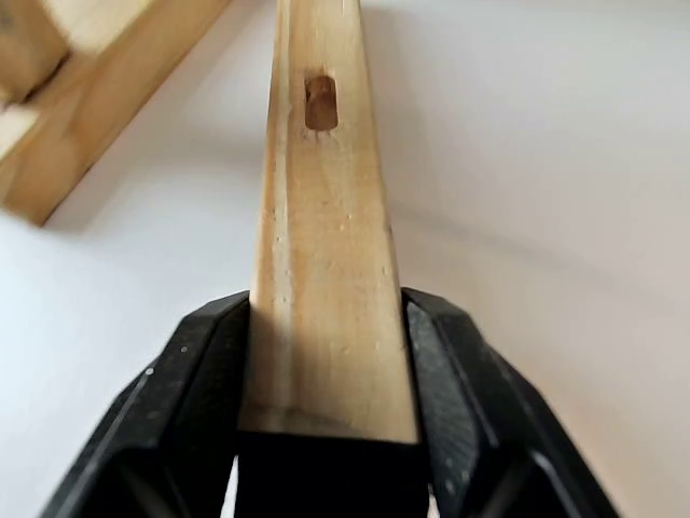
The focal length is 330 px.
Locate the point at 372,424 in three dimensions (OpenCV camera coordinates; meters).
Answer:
(0.007, 0.031, 0.070)

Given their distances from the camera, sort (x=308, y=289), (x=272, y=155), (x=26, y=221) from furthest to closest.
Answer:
(x=26, y=221) > (x=272, y=155) > (x=308, y=289)

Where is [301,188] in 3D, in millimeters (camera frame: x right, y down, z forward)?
(-11, -28, 103)

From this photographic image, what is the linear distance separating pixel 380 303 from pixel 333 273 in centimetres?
1.5

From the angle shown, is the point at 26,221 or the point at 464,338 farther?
the point at 26,221

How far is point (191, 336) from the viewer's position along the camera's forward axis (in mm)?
66

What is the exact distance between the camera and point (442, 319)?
6.7cm

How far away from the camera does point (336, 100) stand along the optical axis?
0.124 m

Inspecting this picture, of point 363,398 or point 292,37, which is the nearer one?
point 363,398

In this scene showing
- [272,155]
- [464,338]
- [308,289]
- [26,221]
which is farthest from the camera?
[26,221]

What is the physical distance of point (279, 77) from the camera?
5.03 inches

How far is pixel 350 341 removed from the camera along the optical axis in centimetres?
7.9

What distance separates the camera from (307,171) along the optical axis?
10.6 cm

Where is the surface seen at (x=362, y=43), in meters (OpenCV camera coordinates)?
(0.011, -0.100, 0.140)

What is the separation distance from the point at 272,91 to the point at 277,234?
6.5 cm

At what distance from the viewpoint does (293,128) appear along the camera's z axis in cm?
11.6

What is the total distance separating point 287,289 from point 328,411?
0.032m

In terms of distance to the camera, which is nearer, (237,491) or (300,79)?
(237,491)

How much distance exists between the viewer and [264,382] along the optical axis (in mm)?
75

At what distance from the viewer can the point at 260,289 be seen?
86mm

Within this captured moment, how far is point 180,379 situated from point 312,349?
29mm

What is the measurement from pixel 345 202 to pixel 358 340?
4.4cm
